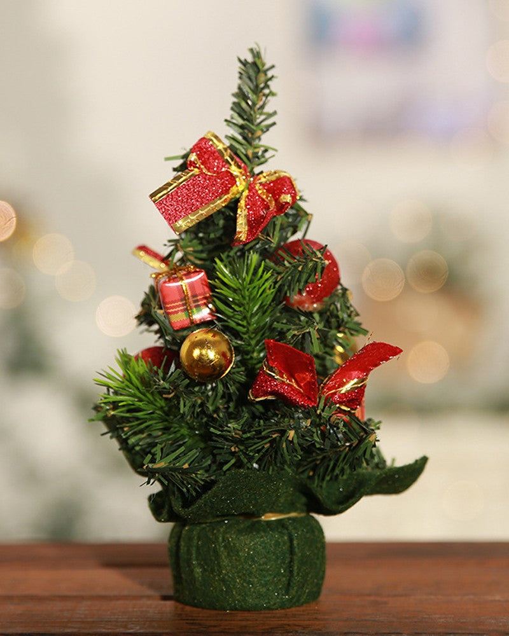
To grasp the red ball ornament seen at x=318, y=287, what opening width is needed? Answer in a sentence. For the red ball ornament seen at x=318, y=287, the width is 1.1 inches.
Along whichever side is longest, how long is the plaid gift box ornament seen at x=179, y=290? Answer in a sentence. The length of the plaid gift box ornament seen at x=179, y=290 is about 1.5 inches.
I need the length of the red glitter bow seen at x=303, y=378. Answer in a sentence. In real life, the red glitter bow seen at x=303, y=378 is about 2.2 inches long.
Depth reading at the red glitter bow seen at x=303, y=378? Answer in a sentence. Looking through the camera, the red glitter bow seen at x=303, y=378 is about 17.2 inches away.
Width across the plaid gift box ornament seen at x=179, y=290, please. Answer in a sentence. The plaid gift box ornament seen at x=179, y=290 is approximately 0.8 inches in width.
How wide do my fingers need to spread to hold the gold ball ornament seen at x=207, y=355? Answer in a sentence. The real width of the gold ball ornament seen at x=207, y=355 is roughly 0.8 inches.
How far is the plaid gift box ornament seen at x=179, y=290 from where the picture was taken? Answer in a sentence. The depth of the plaid gift box ornament seen at x=179, y=290 is 17.7 inches.
